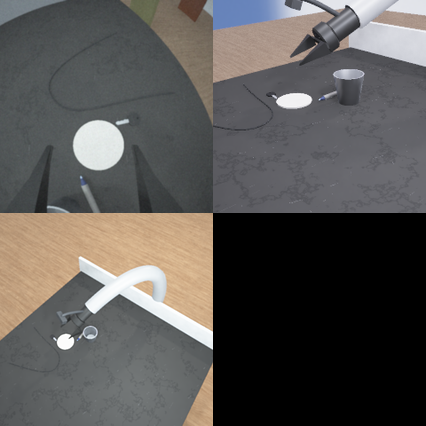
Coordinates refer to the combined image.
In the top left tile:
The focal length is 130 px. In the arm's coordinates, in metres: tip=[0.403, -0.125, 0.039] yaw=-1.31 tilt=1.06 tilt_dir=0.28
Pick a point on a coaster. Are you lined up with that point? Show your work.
Coaster: pixel (98, 145)
Spot straight below the gripper: (94, 149)
Offset right in the picture ≈ 0.007 m
Offset up in the picture ≈ 0.008 m
Picture right, in the arm's axes = (cos(yaw), sin(yaw)) = (cos(-1.31), sin(-1.31)) = (0.258, -0.966)
Picture up, in the arm's axes = (-sin(yaw), cos(yaw)) = (0.966, 0.258)
Move = offset right × picture right + offset up × picture up = 0.007 × (0.258, -0.966) + 0.008 × (0.966, 0.258) = (0.010, -0.005) m
Target = tip + move = (0.403, -0.125) + (0.010, -0.005) = (0.413, -0.130) m
Distance to move = √(0.010² + (-0.005)²) = 0.011 m
Lined up (within 0.02 m)? 0.011 < 0.02, so yes
